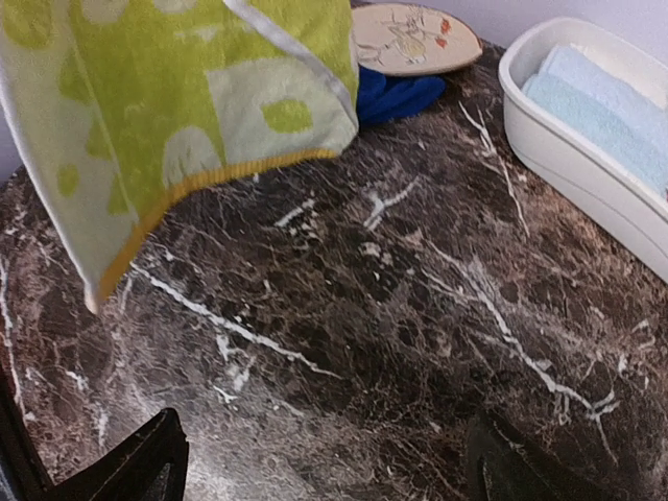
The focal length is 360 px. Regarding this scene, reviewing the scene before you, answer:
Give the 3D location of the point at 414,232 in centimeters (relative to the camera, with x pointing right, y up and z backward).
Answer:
(7.1, 1.5, -27.4)

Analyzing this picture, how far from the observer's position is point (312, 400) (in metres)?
0.221

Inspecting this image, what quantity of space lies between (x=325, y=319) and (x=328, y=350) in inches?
0.86

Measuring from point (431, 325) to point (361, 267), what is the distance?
6.7 cm

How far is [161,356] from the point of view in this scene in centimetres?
24.4

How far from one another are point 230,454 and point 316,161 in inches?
9.90

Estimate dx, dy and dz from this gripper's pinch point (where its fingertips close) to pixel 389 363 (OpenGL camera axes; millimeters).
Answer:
(43, -23, -134)

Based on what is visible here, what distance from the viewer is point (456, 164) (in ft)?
0.993

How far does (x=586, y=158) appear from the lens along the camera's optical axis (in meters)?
0.212

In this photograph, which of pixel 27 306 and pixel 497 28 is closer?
pixel 27 306

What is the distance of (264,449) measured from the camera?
207 mm

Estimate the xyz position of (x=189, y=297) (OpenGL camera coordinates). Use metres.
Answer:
(-0.106, -0.037, -0.266)

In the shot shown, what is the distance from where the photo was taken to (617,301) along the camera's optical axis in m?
0.223

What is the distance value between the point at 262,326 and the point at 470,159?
0.233m

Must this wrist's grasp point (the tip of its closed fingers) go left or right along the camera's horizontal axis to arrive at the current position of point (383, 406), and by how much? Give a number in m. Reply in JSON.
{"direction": "right", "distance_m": 0.038}

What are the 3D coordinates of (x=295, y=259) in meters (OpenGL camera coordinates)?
(-0.022, -0.006, -0.273)

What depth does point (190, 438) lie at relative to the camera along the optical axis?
0.213m

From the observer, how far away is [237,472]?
0.657 feet

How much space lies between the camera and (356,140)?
32.8 centimetres

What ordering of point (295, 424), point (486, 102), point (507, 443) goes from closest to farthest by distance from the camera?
point (507, 443)
point (295, 424)
point (486, 102)

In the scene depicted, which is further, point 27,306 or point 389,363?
point 27,306

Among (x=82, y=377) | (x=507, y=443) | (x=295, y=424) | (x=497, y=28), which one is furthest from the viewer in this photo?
(x=497, y=28)

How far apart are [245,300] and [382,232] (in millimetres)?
117

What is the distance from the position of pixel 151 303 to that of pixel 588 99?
417 mm

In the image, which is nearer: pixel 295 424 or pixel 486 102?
pixel 295 424

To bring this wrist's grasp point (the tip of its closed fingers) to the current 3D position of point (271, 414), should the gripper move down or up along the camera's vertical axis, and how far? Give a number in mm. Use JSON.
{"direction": "down", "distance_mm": 56}

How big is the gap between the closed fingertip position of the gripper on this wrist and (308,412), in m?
0.135
